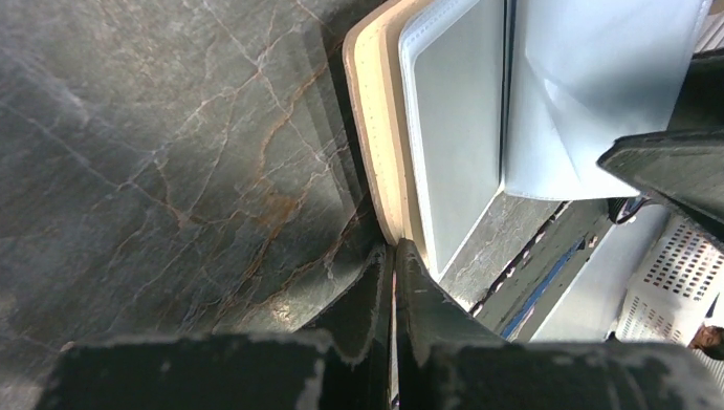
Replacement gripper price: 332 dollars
**Question:** how far is point (238, 310) from the point @ (459, 116) in real life
(in centimetres) A rough figure will do. Answer in JSON.
**Answer:** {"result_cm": 8}

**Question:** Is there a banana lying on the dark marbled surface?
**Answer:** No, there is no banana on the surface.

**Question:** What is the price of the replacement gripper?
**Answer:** 332 dollars

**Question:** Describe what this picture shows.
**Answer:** A dark gripper reaches toward a tan-edged, flat item with a grey panel on a dark, veined stone-like surface, with a white perforated object off to the right.

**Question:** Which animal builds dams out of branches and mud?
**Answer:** Beavers build dams out of branches and mud.

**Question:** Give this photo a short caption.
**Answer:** Gripper at a flat item on dark marbled surface

**Question:** Please report the distance between the lens and the point @ (459, 116). (in centimetres) A rough figure will do. Answer in JSON.
**Answer:** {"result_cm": 13}

